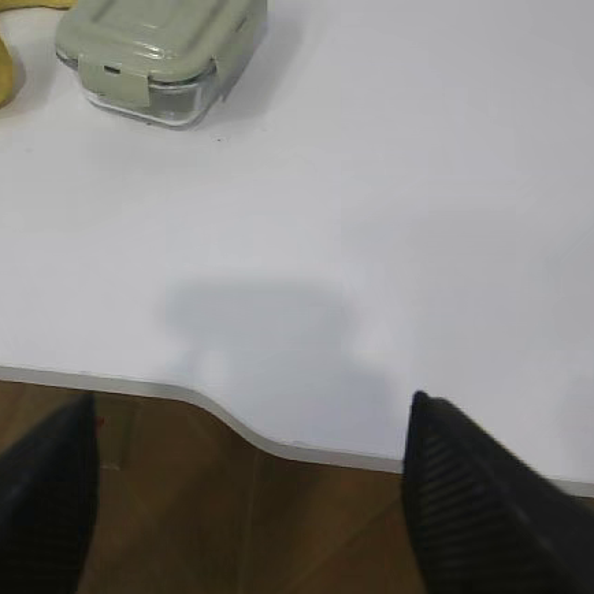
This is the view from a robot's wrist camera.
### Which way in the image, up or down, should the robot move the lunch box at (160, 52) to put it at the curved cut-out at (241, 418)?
down

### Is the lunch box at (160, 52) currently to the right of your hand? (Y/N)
N

